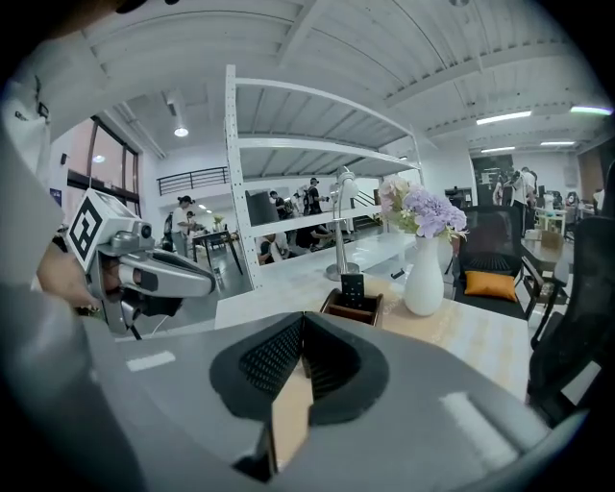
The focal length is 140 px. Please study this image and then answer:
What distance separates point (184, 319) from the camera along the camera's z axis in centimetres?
113.5

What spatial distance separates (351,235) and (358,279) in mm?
3743

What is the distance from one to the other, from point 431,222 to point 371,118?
1.406 m

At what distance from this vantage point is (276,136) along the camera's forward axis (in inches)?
46.71

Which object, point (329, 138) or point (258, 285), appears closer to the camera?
point (258, 285)

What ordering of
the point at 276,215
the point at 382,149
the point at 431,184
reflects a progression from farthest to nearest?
the point at 431,184
the point at 382,149
the point at 276,215

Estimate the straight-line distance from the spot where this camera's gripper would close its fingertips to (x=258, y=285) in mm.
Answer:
620

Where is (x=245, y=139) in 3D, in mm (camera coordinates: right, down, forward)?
(-278, -471, 570)

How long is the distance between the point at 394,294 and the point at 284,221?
54.8 cm

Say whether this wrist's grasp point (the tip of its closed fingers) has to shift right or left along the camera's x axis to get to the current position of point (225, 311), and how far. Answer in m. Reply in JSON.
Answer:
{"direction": "left", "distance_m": 0.285}

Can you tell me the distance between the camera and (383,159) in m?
1.020

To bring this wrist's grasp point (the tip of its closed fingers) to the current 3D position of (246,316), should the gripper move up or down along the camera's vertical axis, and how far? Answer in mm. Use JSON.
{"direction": "down", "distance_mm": 196}

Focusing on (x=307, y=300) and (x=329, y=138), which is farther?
(x=329, y=138)

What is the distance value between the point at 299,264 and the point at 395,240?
1.176m

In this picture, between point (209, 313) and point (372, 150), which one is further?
point (372, 150)

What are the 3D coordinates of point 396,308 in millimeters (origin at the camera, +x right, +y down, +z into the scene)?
(254, 190, 345)

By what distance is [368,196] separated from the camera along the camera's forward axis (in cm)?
463.3

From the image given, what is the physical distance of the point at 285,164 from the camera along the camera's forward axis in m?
1.018

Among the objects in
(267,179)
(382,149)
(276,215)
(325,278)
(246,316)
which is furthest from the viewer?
(382,149)

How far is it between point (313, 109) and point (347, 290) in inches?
49.86

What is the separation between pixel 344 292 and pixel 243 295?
47.2 cm

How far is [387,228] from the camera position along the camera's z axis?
6.507 feet

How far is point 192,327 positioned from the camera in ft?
3.338

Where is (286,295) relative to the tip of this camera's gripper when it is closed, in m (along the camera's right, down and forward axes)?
(-0.064, 0.157, 0.428)

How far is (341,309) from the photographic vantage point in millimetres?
251

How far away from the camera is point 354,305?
26.4 cm

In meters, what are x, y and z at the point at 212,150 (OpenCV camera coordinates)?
(-3.654, -3.578, 4.628)
